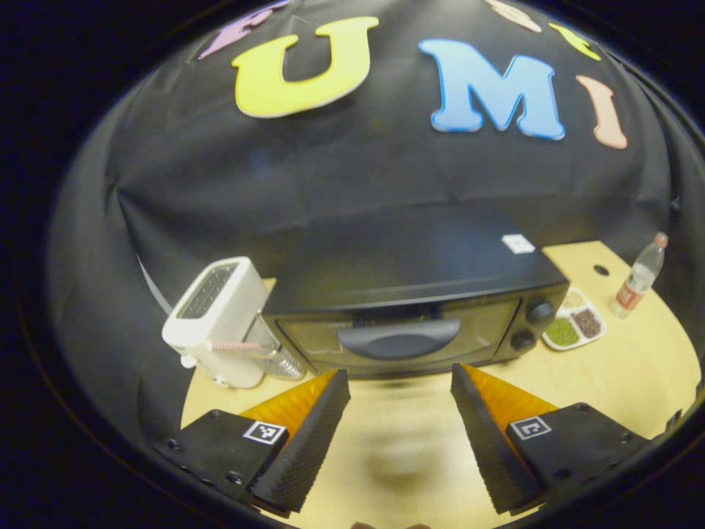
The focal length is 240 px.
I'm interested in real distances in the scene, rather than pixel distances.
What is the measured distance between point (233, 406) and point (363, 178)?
595mm

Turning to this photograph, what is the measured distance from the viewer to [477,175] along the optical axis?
46.4 cm

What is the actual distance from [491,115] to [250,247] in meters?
0.760

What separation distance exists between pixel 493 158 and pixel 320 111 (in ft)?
1.363

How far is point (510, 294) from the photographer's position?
0.573 feet

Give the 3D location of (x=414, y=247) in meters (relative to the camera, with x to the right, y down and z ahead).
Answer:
(0.071, -0.022, 0.263)

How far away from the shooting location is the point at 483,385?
0.327 ft

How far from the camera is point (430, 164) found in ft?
1.531

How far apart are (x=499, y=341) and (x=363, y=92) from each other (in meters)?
0.567

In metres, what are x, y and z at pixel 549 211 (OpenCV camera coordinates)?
(0.556, -0.181, 0.482)

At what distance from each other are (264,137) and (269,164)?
3.05 inches

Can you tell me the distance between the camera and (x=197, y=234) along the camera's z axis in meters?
0.640

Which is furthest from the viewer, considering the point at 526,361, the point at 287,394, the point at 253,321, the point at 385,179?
the point at 385,179

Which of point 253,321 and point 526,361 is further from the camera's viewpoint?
point 253,321

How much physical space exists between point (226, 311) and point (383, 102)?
1.748ft

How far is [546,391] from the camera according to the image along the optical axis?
195 mm

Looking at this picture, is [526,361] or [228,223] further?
[228,223]

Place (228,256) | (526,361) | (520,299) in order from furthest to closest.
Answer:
(228,256) → (526,361) → (520,299)

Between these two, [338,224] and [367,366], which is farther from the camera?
[338,224]

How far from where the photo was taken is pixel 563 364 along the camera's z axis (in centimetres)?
21.6

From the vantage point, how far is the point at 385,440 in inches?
8.46

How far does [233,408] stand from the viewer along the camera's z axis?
0.301m

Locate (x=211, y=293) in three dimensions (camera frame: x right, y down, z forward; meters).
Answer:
(-0.253, 0.055, 0.359)
